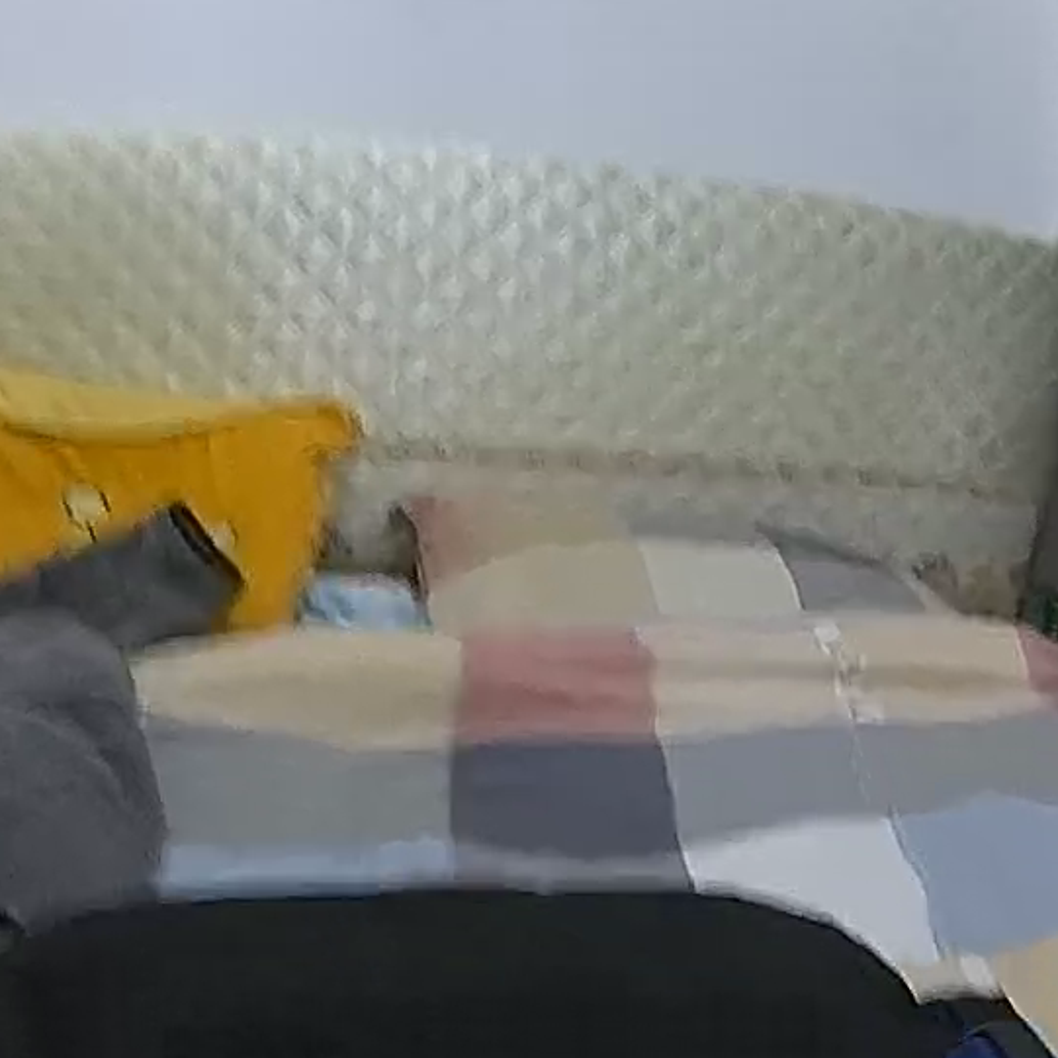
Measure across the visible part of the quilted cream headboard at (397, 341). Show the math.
Actual span ≈ 41.8 cm
Edges: (389, 497), (409, 147)
Span in pixels = sqrt((409 - 389)^2 + (497 - 147)^2) = 351 px
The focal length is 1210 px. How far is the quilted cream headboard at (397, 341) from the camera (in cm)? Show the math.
Depth = focal length * actual span / span in pixels = 1210 * 41.8 / 351 = 144.1 cm
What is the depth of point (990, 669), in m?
1.17
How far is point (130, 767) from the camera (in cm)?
84.7
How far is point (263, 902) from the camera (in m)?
0.54
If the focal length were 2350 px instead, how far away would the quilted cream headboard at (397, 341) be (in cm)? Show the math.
Depth = focal length * actual span / span in pixels = 2350 * 41.8 / 351 = 279.9 cm
